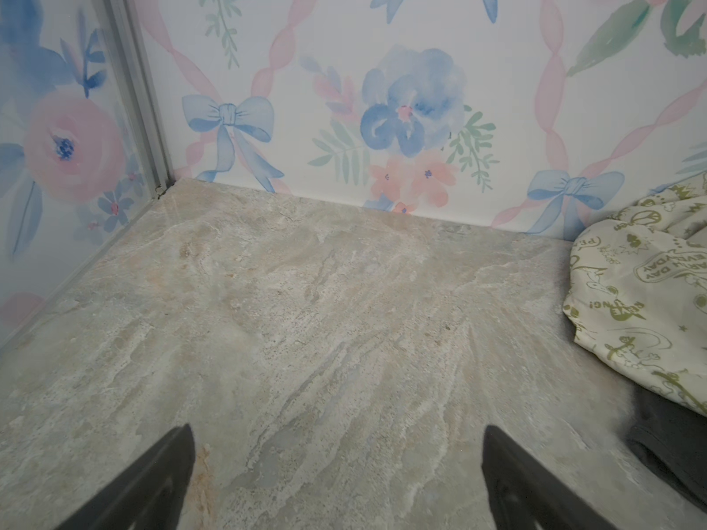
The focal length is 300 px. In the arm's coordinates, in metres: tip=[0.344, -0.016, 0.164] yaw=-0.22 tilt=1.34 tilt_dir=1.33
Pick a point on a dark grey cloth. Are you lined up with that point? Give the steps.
Dark grey cloth: at (667, 448)
Spot straight below the gripper: below the image
Offset right in the image ≈ 0.304 m
Offset up in the image ≈ 0.065 m
Image right, in the arm's axes = (cos(yaw), sin(yaw)) = (cos(-0.22), sin(-0.22)) = (0.976, -0.218)
Image up, in the arm's axes = (-sin(yaw), cos(yaw)) = (0.218, 0.976)
Move = offset right × image right + offset up × image up = 0.304 × (0.976, -0.218) + 0.065 × (0.218, 0.976) = (0.311, -0.003) m
New position = tip + move = (0.344, -0.016) + (0.311, -0.003) = (0.655, -0.019) m
Length of the move = √(0.311² + (-0.003)²) = 0.311 m
Lined up (within 0.02 m)? 0.311 ≥ 0.02, so no
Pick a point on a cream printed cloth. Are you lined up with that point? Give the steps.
Cream printed cloth: at (664, 306)
Spot straight below the gripper: below the image
Offset right in the image ≈ 0.376 m
Offset up in the image ≈ 0.187 m
Image right, in the arm's axes = (cos(yaw), sin(yaw)) = (cos(-0.22), sin(-0.22)) = (0.976, -0.218)
Image up, in the arm's axes = (-sin(yaw), cos(yaw)) = (0.218, 0.976)
Move = offset right × image right + offset up × image up = 0.376 × (0.976, -0.218) + 0.187 × (0.218, 0.976) = (0.408, 0.101) m
New position = tip + move = (0.344, -0.016) + (0.408, 0.101) = (0.752, 0.085) m
Length of the move = √(0.408² + 0.101²) = 0.420 m
Lined up (within 0.02 m)? 0.420 ≥ 0.02, so no
